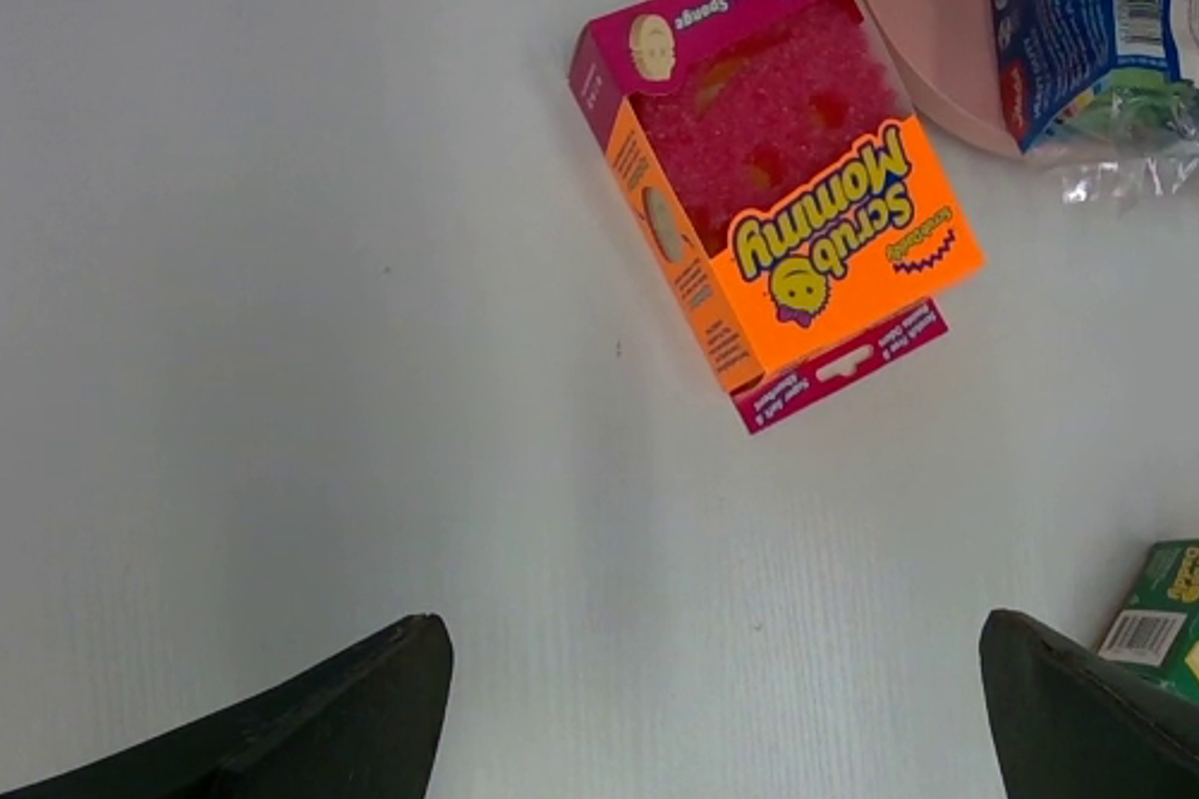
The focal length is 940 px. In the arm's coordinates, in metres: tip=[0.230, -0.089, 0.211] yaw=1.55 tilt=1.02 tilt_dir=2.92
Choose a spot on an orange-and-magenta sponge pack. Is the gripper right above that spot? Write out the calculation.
Orange-and-magenta sponge pack: pixel (755, 123)
Going straight down, the gripper lands at: (545, 629)
Offset right in the picture ≈ 0.063 m
Offset up in the picture ≈ 0.177 m
Picture right, in the arm's axes = (cos(yaw), sin(yaw)) = (cos(1.55), sin(1.55)) = (0.021, 1.000)
Picture up, in the arm's axes = (-sin(yaw), cos(yaw)) = (-1.000, 0.021)
Move = offset right · picture right + offset up · picture up = 0.063 · (0.021, 1.000) + 0.177 · (-1.000, 0.021) = (-0.176, 0.067) m
New position = tip + move = (0.230, -0.089) + (-0.176, 0.067) = (0.054, -0.022) m
Length of the move = √((-0.176)² + 0.067²) = 0.188 m
Lined up (within 0.02 m)? 0.188 ≥ 0.02, so no
